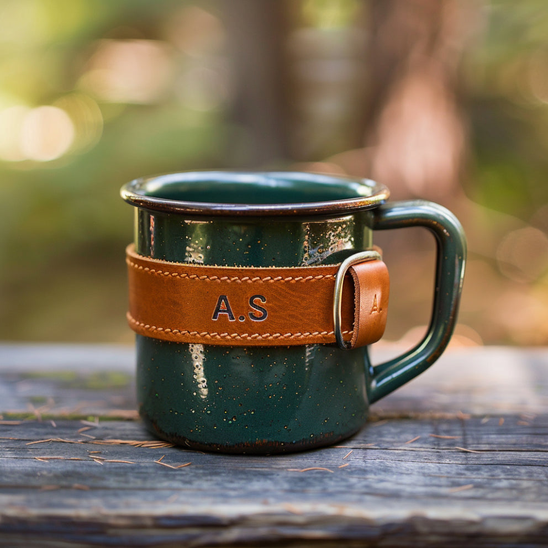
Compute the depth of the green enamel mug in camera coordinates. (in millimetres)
Looks like 299 mm.
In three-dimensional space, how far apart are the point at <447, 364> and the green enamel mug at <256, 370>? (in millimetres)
I'd say 137 mm.
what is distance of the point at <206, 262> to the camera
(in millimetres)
Maybe 297 mm.
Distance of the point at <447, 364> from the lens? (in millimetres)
About 410 mm.
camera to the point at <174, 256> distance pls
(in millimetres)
Looks like 302 mm.
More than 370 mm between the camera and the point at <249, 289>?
No
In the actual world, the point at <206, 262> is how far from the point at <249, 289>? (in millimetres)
Around 16 mm, point to point.
